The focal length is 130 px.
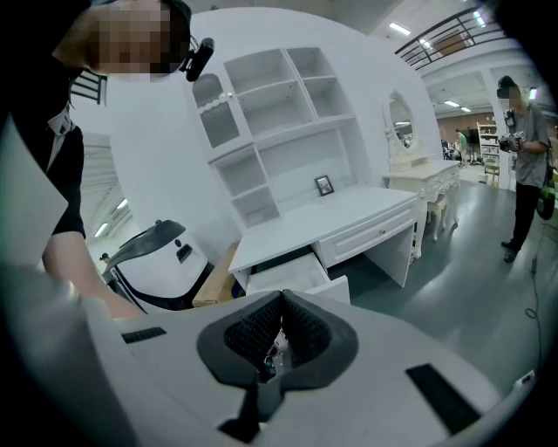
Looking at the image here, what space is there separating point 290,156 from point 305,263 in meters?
0.801

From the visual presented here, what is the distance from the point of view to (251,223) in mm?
1033

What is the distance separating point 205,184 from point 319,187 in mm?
934

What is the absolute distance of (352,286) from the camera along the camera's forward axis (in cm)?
102.8

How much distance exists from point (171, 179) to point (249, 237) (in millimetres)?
885

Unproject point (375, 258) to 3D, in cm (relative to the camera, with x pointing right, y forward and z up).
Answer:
(92.8, 112.2, -34.2)

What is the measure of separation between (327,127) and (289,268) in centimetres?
101.8

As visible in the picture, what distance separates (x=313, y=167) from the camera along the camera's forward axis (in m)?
1.015

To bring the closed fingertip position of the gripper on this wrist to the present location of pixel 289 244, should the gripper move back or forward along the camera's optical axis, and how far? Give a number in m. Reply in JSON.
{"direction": "forward", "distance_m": 0.437}

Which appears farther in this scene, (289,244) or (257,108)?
(257,108)

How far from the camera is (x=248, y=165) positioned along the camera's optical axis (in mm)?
945

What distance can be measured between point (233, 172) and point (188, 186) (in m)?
0.408

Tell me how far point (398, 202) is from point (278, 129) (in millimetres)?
938

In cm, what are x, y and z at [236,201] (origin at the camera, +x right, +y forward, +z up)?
(-33.1, 94.0, 17.0)

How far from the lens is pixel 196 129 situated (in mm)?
619

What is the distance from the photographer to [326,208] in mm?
787

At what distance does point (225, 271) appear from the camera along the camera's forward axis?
2.320ft

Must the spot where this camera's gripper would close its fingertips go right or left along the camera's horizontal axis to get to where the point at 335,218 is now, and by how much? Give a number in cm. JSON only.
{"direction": "right", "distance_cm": 26.8}

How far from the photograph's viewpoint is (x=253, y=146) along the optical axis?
2.307 ft

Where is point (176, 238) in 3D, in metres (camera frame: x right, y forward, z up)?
(-0.676, 0.716, -0.094)

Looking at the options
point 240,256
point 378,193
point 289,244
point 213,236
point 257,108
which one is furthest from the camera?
point 213,236

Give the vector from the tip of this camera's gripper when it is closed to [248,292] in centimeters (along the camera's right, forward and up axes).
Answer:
(-14.4, 45.5, -26.1)

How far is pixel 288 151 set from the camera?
955mm

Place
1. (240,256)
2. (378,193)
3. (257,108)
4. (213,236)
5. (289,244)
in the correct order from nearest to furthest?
(289,244) → (240,256) → (378,193) → (257,108) → (213,236)

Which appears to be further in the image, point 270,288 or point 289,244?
point 270,288

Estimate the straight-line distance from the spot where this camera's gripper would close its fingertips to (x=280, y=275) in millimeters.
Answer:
589

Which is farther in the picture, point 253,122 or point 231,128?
point 253,122
